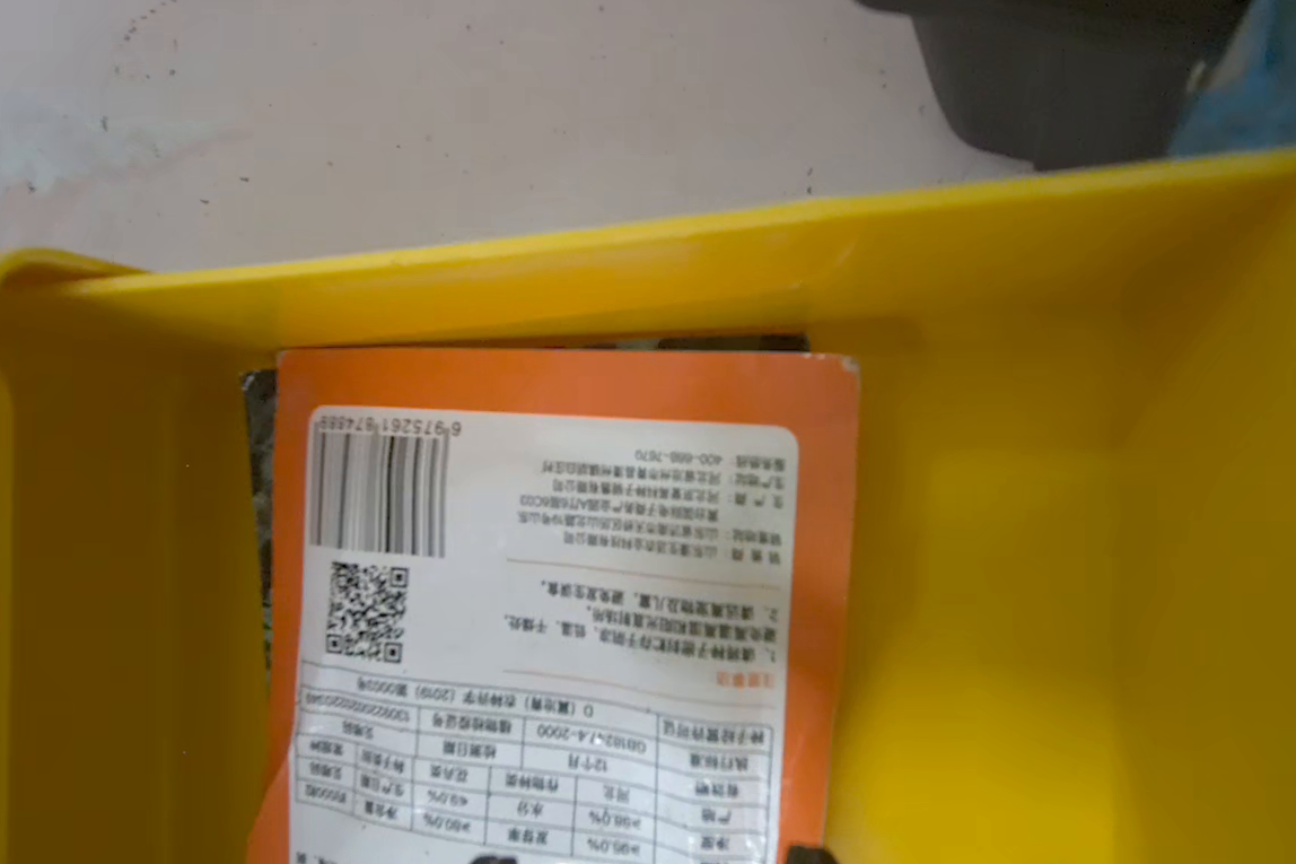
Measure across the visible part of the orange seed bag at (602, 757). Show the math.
Physical size: about 10.5 cm
Endpoints: (272, 735), (827, 773)
Size in pixels = sqrt((827 - 272)^2 + (773 - 735)^2) = 556 px
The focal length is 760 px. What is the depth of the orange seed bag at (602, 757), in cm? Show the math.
Distance = focal length * physical size / size in pixels = 760 * 10.5 / 556 = 14.4 cm
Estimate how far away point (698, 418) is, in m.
0.126
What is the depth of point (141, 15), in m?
0.316
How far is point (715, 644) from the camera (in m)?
0.128
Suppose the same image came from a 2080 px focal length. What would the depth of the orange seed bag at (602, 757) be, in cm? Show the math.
Distance = focal length * physical size / size in pixels = 2080 * 10.5 / 556 = 39.3 cm
